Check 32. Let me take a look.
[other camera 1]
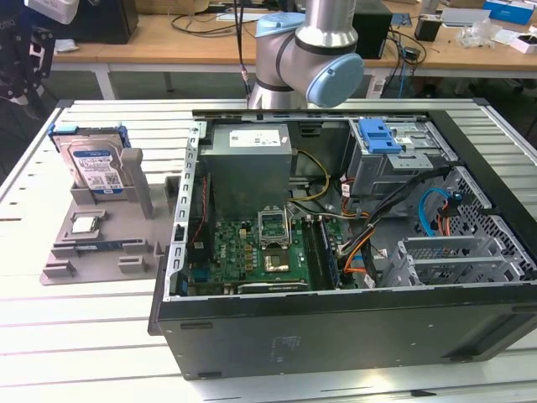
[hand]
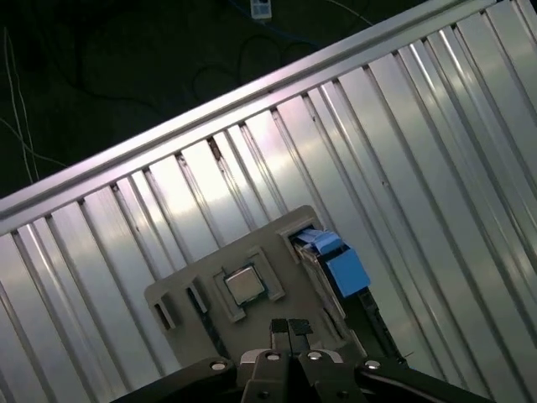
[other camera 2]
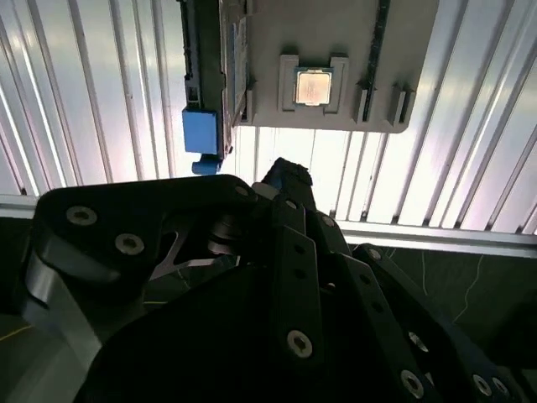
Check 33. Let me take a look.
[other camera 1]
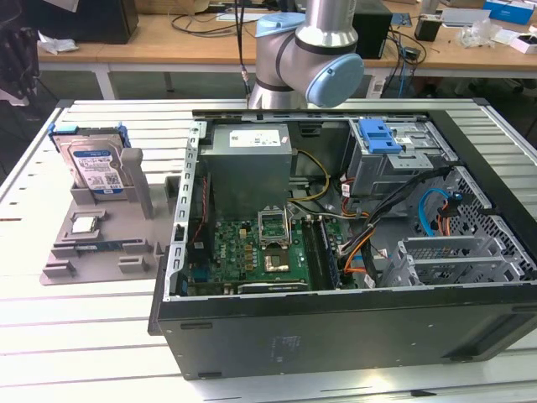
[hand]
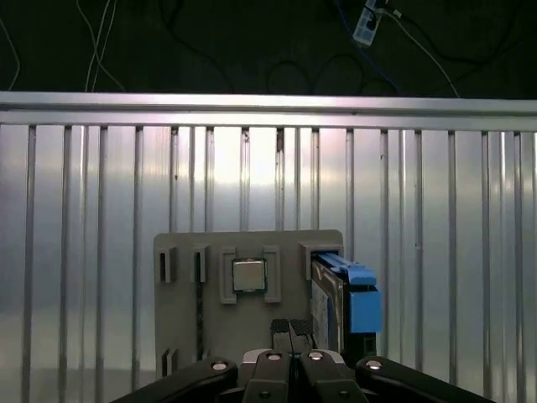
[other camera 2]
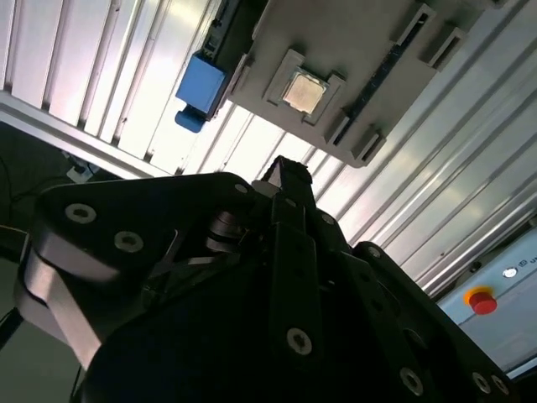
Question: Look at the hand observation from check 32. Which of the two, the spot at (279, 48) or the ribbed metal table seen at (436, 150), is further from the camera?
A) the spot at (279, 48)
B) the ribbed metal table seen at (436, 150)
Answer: A

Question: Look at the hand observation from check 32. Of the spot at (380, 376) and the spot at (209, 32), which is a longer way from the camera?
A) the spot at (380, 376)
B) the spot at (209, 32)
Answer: B

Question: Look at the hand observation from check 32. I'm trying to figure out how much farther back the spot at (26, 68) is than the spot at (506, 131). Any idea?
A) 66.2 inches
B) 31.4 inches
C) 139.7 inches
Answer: B

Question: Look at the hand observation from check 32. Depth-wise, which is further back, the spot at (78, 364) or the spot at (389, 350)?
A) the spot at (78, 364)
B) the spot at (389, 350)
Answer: A

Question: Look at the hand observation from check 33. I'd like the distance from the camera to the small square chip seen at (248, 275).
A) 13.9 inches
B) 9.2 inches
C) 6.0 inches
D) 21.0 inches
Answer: A

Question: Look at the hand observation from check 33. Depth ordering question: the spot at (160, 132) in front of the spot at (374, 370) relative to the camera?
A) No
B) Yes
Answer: A

